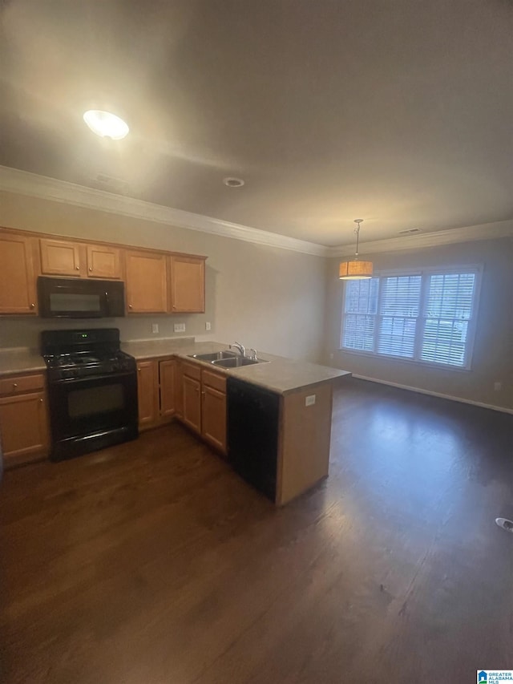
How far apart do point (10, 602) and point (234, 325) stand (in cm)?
377

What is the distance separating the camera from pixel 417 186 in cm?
281

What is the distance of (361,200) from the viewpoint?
3215 mm

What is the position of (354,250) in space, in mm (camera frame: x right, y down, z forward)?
(1995, -1857, 5797)

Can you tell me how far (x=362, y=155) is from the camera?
2223 mm

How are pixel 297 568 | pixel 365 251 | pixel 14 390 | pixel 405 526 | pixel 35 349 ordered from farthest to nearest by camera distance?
pixel 365 251 > pixel 35 349 > pixel 14 390 > pixel 405 526 > pixel 297 568

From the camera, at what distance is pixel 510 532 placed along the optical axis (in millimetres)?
1999

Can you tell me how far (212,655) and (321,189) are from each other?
349cm

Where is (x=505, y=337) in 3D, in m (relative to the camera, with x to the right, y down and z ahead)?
(3.63, -0.06, 4.16)

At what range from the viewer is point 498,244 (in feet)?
13.7

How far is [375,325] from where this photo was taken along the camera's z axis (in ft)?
18.5

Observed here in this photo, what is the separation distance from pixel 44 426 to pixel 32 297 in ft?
4.02

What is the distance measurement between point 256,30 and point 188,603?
109 inches

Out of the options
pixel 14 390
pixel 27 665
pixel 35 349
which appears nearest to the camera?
pixel 27 665

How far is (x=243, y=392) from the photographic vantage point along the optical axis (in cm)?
245

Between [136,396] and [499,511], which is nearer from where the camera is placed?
[499,511]

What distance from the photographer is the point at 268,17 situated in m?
1.18

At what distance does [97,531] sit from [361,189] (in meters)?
3.68

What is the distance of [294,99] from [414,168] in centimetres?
138

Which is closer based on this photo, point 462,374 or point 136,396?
point 136,396

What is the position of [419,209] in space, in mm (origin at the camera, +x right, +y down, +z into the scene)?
(2011, -1631, 3518)

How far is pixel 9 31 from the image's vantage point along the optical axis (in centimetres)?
128

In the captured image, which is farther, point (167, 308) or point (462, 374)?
point (462, 374)
